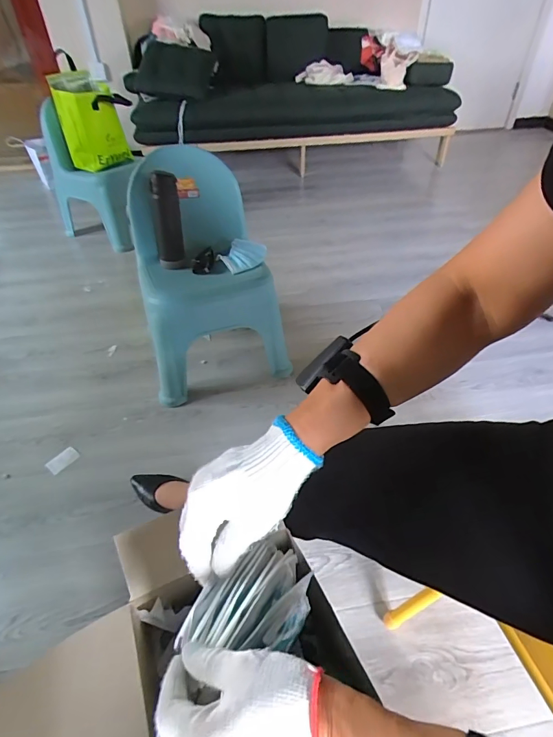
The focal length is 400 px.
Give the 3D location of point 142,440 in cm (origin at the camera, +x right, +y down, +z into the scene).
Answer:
(-34.8, 18.8, 104.2)

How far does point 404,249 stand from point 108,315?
1.339 meters

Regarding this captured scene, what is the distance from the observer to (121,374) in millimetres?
1246

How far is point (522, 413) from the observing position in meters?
1.152

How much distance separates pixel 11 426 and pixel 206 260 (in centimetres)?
69.8

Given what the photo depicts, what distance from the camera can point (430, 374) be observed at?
360mm

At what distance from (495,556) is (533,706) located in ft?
1.686

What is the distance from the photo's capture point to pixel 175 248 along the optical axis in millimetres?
1094

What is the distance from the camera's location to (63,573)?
0.799 meters

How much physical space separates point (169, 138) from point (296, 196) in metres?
0.824

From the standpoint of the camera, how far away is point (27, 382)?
1223mm

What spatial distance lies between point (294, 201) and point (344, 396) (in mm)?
2375

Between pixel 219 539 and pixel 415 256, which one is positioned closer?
pixel 219 539

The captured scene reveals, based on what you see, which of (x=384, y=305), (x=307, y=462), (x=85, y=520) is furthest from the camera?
(x=384, y=305)

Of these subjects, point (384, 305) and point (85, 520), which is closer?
point (85, 520)

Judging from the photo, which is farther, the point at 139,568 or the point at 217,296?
the point at 217,296

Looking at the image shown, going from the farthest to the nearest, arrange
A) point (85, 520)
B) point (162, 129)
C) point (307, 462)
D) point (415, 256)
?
point (162, 129), point (415, 256), point (85, 520), point (307, 462)

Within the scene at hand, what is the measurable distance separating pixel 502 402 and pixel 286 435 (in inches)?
41.03

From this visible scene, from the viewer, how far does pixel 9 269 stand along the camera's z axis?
5.895ft

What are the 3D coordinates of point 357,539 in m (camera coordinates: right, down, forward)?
(0.088, 0.185, 0.433)

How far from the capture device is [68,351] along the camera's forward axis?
4.460 ft

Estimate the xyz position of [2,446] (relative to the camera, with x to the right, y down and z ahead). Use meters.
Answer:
(-0.715, 0.204, 1.045)

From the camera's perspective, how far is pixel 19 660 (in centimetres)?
70.3
